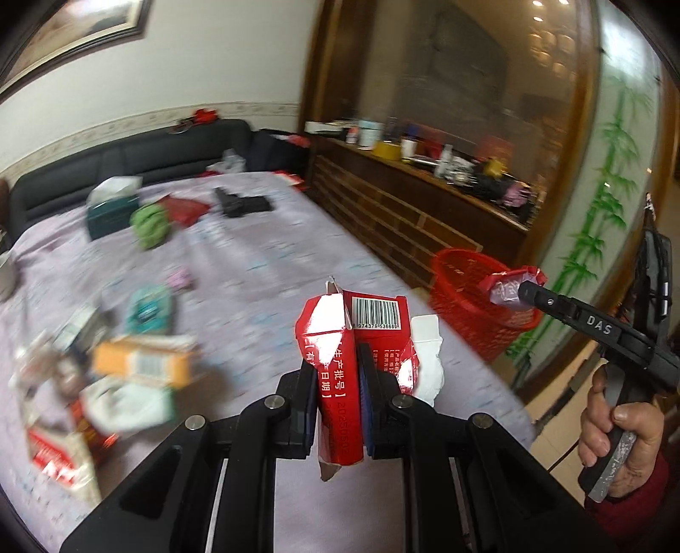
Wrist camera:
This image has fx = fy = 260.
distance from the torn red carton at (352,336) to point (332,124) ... 124 cm
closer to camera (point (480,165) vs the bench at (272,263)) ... the bench at (272,263)
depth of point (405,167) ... 74 cm
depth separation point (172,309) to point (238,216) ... 21 cm
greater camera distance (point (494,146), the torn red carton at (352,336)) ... point (494,146)
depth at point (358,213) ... 100 cm
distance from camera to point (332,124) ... 107 cm
